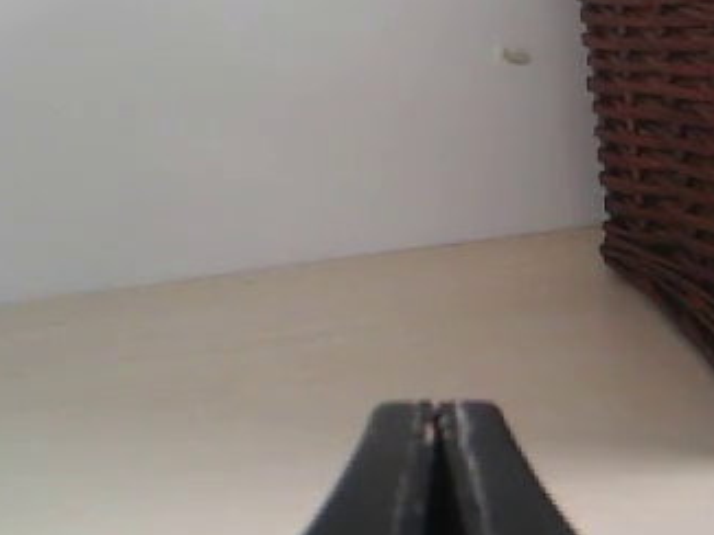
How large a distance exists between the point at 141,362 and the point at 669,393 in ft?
0.961

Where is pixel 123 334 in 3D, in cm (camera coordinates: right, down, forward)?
(-13.9, 3.9, 66.4)

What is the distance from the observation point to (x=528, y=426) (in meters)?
0.514

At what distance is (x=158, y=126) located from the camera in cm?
67.6

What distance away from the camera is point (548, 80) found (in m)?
0.672

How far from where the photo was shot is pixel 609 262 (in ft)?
2.100

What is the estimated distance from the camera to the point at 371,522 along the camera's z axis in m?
0.090

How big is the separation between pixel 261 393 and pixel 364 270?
5.67 inches

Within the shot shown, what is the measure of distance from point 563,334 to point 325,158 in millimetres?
200

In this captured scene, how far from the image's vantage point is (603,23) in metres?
0.553

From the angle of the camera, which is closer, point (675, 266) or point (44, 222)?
point (675, 266)

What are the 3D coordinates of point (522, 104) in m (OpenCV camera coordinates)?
(0.106, -0.104, 0.679)

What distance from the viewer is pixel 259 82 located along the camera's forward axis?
2.186 feet

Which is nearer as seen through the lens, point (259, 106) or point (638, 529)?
point (638, 529)

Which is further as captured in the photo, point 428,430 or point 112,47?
point 112,47

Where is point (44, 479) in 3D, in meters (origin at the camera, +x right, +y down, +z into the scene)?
(-0.148, 0.100, 0.536)

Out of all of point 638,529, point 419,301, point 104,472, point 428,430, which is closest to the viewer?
point 428,430

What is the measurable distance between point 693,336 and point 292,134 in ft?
0.913

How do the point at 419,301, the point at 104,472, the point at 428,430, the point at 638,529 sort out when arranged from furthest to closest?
the point at 419,301 > the point at 104,472 > the point at 638,529 > the point at 428,430

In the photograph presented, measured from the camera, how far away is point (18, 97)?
2.183ft

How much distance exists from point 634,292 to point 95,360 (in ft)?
1.024

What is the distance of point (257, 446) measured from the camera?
534 mm

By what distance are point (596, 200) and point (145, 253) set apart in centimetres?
29.9
